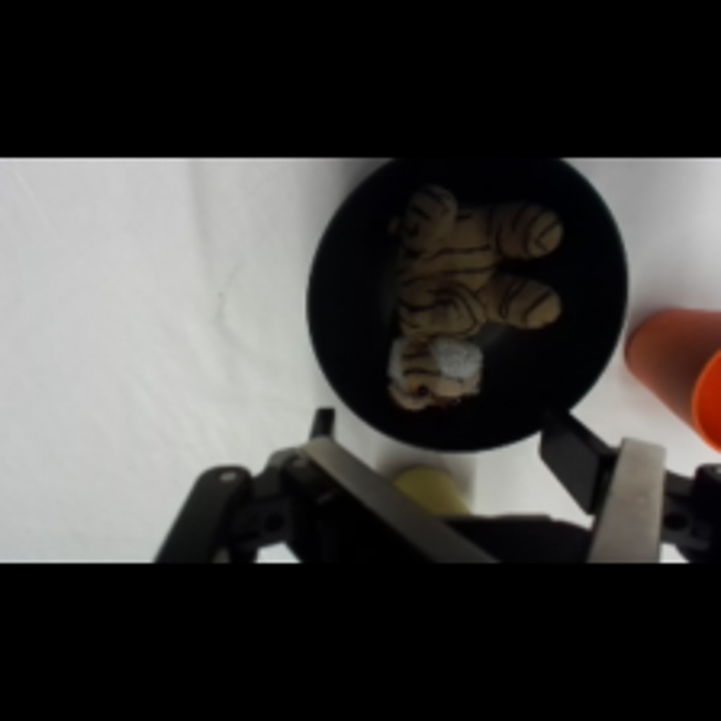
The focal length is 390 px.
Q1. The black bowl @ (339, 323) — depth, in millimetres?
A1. roughly 248 millimetres

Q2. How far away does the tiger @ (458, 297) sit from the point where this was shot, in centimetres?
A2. roughly 23.4 centimetres

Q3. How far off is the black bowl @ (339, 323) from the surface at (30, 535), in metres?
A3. roughly 0.363 metres

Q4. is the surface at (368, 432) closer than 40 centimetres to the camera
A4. yes

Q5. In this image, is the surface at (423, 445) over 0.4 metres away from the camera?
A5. no

